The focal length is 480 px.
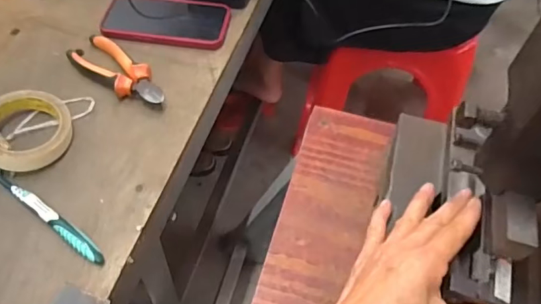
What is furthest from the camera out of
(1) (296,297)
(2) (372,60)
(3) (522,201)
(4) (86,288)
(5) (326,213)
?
(2) (372,60)

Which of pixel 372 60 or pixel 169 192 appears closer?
pixel 169 192

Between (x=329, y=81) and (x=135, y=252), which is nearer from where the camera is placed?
(x=135, y=252)

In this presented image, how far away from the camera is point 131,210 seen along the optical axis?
1.560 ft

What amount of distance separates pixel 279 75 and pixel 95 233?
32.24 inches

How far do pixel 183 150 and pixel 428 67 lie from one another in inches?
27.04

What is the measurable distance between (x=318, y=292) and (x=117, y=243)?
7.92 inches

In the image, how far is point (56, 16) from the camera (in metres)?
0.62

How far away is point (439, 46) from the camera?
3.146ft

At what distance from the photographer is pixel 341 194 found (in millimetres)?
544

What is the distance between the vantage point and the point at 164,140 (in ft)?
1.73

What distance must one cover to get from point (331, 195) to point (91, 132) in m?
0.28

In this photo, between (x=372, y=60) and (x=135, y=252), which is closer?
(x=135, y=252)

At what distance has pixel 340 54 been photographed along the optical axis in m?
1.04

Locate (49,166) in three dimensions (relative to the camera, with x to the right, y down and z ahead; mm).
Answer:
(-236, 16, 489)

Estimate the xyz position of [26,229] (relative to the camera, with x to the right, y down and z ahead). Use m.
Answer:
(-0.241, 0.077, 0.454)

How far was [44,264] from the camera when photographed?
43.8 centimetres

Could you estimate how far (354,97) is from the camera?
157.4 centimetres

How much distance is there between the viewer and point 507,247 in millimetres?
341

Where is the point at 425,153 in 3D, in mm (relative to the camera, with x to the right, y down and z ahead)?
(147, 1, 477)

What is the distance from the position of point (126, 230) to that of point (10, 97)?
21.2cm

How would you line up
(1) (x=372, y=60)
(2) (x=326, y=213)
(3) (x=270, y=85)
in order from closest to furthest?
(2) (x=326, y=213) → (1) (x=372, y=60) → (3) (x=270, y=85)

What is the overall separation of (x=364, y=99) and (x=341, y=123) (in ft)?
3.19
